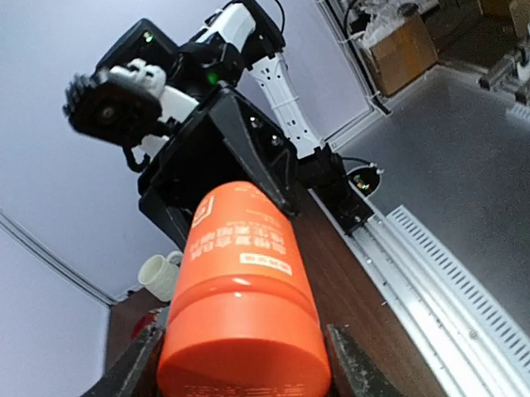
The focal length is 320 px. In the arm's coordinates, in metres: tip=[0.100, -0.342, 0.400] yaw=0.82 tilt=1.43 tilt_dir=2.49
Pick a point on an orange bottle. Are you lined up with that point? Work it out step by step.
Orange bottle: pixel (245, 336)
Spot straight below the gripper: (243, 344)
Offset right in the image ≈ 0.015 m
Offset up in the image ≈ -0.010 m, ignoring height (the point only appears above the landing spot because of the viewpoint)
Image right, in the arm's axes = (cos(yaw), sin(yaw)) = (cos(0.82), sin(0.82)) = (0.682, 0.731)
Image up, in the arm's axes = (-sin(yaw), cos(yaw)) = (-0.731, 0.682)
Move = offset right × image right + offset up × image up = 0.015 × (0.682, 0.731) + (-0.010) × (-0.731, 0.682) = (0.018, 0.004) m
Target = tip + move = (0.100, -0.342) + (0.018, 0.004) = (0.118, -0.338) m
Distance to move = √(0.018² + 0.004²) = 0.018 m
Lined up (within 0.02 m)? 0.018 < 0.02, so yes
